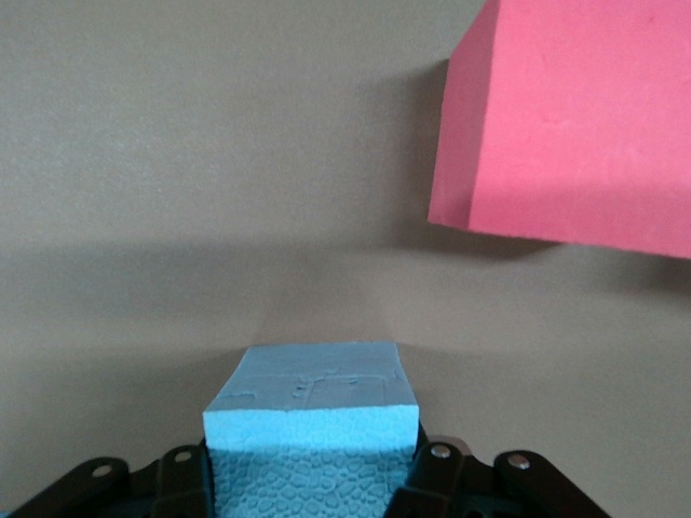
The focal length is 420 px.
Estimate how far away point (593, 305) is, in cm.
16.5
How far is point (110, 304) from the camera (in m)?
0.170
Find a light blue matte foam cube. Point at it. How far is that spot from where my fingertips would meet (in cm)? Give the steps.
Where the fingertips would meet: at (320, 412), depth: about 16.4 cm
Light blue matte foam cube: at (310, 426), depth: about 10.9 cm
Forward = object depth - fingertip depth = 10.9 - 16.4 = -5.5 cm
Right of the fingertips: about 0.1 cm
Down from the fingertips: about -1.6 cm
Distance = sqrt(forward^2 + right^2 + down^2) = sqrt((-5.5)^2 + 0.1^2 + (-1.6)^2) = 5.7 cm
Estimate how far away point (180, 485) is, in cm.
9.9
